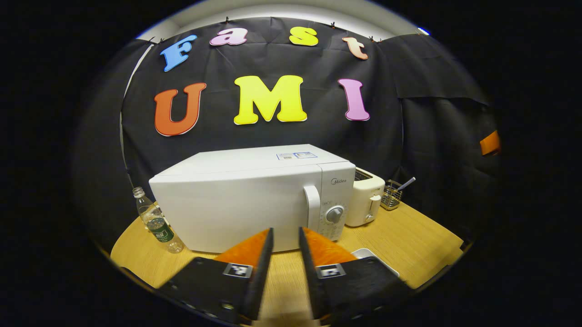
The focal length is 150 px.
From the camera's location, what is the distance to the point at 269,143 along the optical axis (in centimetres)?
65.7

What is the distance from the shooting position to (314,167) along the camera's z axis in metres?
0.23

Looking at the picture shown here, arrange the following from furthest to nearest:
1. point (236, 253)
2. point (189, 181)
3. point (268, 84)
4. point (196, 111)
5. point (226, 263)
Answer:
point (268, 84) → point (196, 111) → point (189, 181) → point (236, 253) → point (226, 263)

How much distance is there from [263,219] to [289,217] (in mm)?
47

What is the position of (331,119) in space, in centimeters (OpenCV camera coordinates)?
(21.1, -27.0, 68.3)

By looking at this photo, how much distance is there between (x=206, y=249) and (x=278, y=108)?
0.68 m

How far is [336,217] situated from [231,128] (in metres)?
0.57

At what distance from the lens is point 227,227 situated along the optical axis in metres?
0.23

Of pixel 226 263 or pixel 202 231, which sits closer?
pixel 226 263

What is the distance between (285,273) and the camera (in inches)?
8.87

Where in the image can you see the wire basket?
[391, 195]

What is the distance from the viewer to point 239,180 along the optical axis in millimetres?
207

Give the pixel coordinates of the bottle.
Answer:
[157, 223]

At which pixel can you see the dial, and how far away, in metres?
[335, 214], 0.262 metres

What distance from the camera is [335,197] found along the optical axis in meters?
0.25

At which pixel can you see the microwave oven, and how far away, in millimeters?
(254, 195), 220 millimeters

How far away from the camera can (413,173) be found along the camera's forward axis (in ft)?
2.20

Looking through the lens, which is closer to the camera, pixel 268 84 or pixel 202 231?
pixel 202 231

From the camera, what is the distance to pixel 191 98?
49.9cm

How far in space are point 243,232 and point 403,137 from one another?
1064 millimetres

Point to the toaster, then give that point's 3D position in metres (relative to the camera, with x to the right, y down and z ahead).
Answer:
[364, 195], at (0.192, 0.086, 0.331)

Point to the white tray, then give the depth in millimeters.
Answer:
[364,252], 240 millimeters

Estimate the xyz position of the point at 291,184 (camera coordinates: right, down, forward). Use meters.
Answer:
(0.002, 0.033, 0.227)
